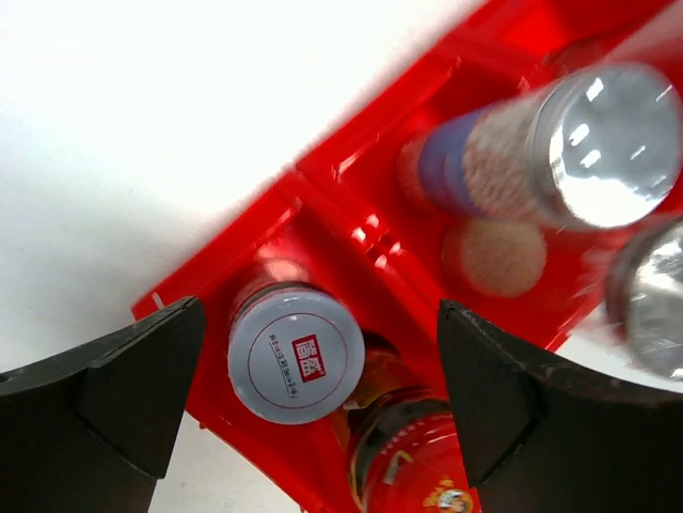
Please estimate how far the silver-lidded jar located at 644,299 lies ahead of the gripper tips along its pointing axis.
8 mm
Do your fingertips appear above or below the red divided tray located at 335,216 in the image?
below
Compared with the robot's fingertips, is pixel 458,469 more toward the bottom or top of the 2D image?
bottom
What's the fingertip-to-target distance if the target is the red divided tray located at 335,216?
76 mm
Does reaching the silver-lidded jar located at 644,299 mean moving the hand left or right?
right
